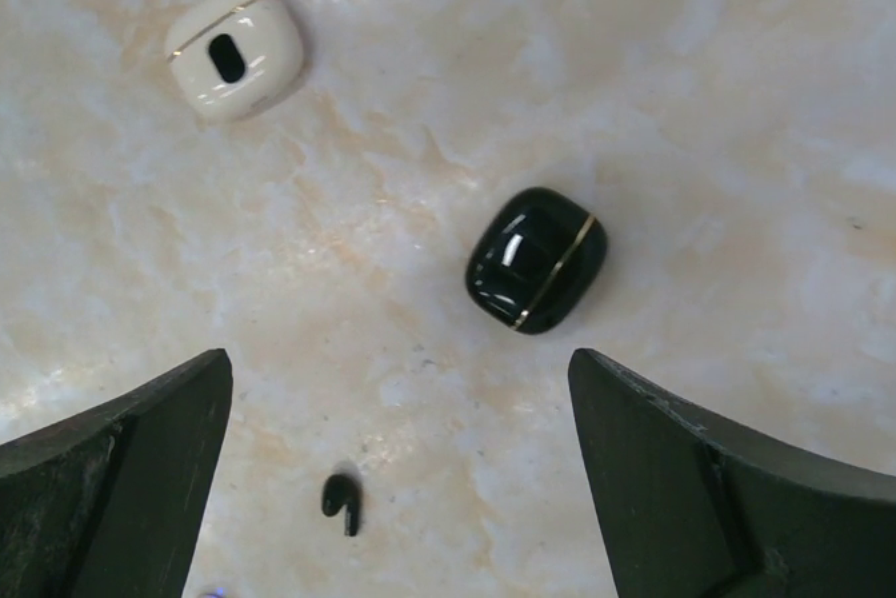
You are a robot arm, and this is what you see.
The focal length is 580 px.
Input: In this picture, how far from the camera is the white charging case?
A. 22.1 centimeters B. 4.9 centimeters C. 46.8 centimeters D. 10.4 centimeters
Output: A
Input: Looking at the white charging case, how wide is it?
A. 3.0 centimeters B. 5.2 centimeters
Output: B
